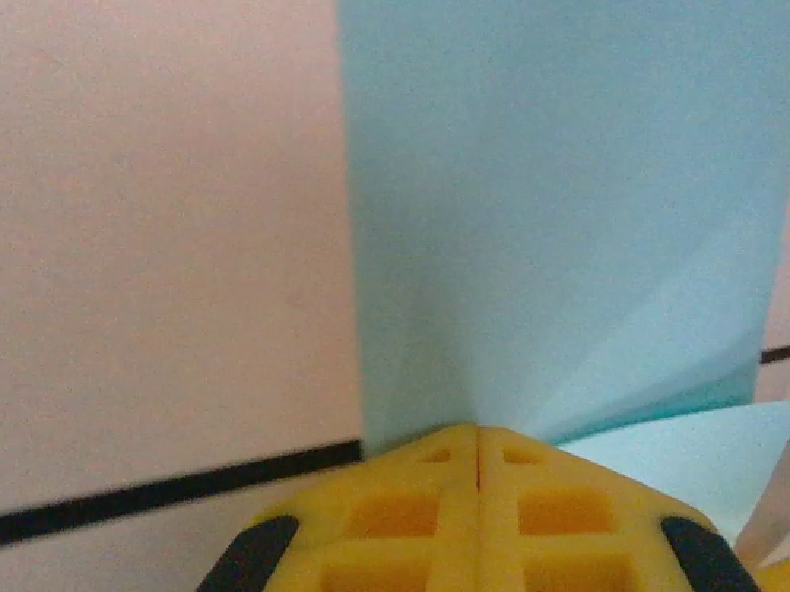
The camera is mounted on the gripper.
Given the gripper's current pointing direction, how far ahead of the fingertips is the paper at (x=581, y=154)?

25 mm

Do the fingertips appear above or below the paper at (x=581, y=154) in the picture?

Below

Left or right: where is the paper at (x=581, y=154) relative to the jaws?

Right

